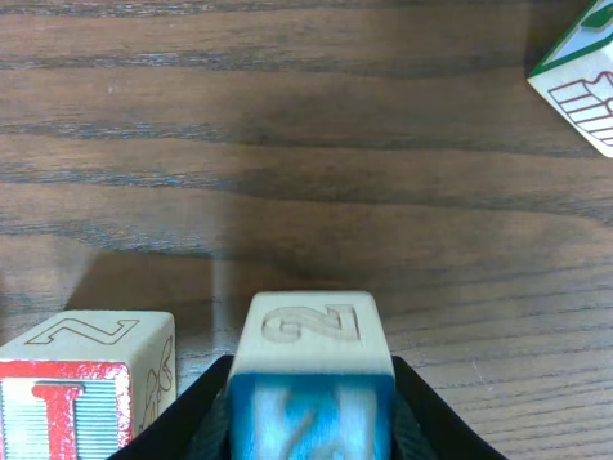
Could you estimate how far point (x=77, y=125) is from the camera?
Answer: 10.4 cm
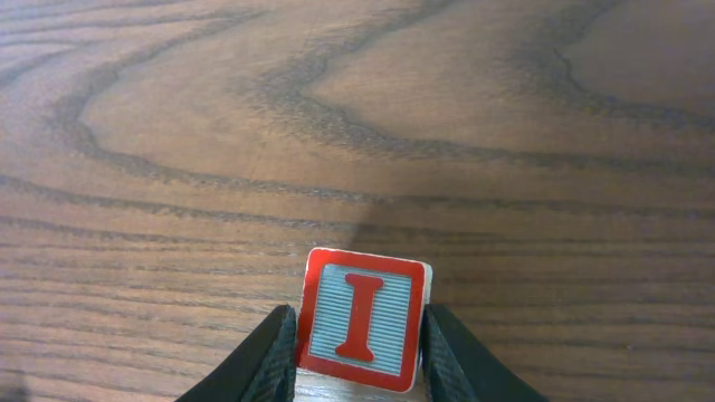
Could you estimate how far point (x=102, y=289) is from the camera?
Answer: 14.5 cm
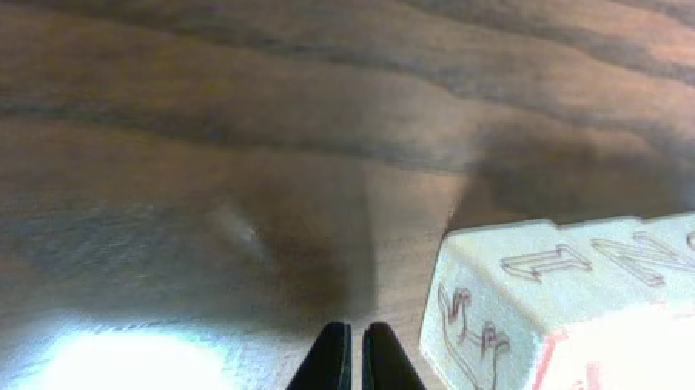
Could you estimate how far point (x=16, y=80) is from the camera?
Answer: 6.0 cm
